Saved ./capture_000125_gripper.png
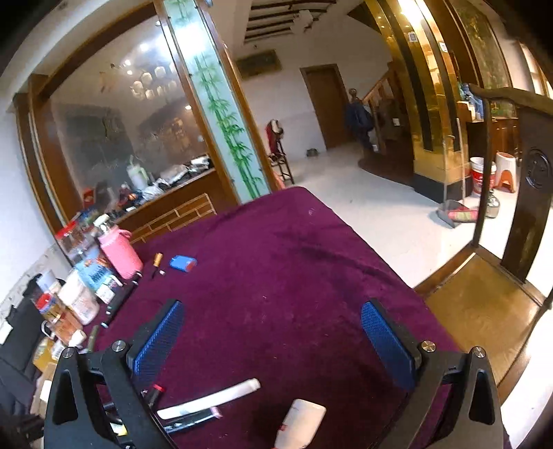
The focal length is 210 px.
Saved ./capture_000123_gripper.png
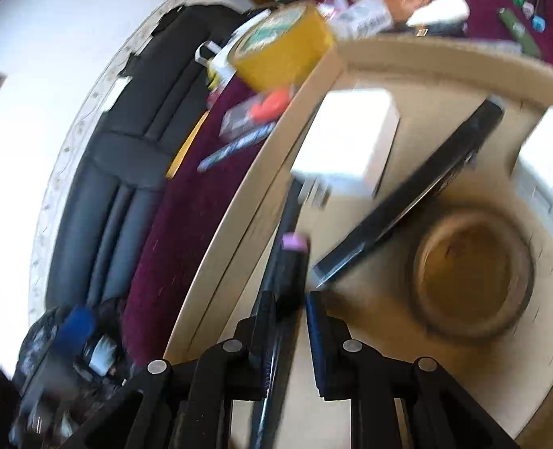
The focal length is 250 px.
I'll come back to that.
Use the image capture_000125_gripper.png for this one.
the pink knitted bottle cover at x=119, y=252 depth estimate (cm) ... 45
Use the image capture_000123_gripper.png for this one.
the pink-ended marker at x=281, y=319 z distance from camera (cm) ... 12
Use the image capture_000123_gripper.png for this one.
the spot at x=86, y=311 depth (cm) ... 61
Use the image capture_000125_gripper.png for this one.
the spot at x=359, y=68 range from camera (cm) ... 338
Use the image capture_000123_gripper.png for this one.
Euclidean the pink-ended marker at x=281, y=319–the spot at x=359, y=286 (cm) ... 4
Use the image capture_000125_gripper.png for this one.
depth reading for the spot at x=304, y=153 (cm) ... 430
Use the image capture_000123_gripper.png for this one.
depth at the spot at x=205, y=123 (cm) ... 27
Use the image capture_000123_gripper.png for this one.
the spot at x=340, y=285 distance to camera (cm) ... 11
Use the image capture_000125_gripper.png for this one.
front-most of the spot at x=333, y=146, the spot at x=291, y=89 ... spot at x=291, y=89
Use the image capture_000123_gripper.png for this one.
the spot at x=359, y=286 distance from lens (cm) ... 10
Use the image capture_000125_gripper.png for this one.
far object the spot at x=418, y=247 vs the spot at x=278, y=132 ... spot at x=278, y=132
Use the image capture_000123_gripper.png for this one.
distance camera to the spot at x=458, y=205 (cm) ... 9
